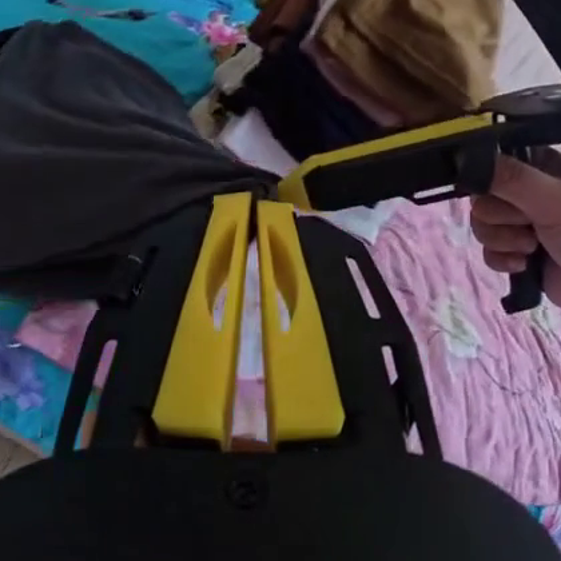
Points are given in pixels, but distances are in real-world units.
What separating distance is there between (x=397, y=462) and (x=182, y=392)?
40 mm

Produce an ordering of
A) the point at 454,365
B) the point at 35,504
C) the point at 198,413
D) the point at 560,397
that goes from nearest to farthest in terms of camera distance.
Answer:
the point at 35,504 → the point at 198,413 → the point at 454,365 → the point at 560,397

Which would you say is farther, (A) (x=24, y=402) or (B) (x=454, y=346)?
(B) (x=454, y=346)

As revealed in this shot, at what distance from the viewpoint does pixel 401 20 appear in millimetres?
296

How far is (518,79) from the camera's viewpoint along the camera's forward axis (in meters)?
1.687

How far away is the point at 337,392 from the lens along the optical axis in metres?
0.073

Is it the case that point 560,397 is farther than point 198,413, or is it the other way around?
point 560,397

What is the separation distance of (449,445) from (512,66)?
215.4cm

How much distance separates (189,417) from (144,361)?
1.5cm

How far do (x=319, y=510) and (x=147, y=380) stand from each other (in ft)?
0.129

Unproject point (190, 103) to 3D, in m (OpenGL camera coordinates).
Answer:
(-0.126, 0.241, -0.474)

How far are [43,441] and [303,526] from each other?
0.278m

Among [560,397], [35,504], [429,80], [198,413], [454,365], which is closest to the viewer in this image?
[35,504]

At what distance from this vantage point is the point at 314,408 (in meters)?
0.071

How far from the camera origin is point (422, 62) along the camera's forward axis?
1.000ft

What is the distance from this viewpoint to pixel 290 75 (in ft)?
1.156

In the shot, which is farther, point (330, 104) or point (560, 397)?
point (560, 397)

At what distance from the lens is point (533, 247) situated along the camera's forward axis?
0.170 meters

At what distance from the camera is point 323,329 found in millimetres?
83

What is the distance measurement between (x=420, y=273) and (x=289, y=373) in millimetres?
474

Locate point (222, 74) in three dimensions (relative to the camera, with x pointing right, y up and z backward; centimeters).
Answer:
(-8.2, 28.9, -47.6)

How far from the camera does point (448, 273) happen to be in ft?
1.907

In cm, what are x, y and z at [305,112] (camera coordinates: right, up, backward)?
(2.8, 17.6, -37.3)
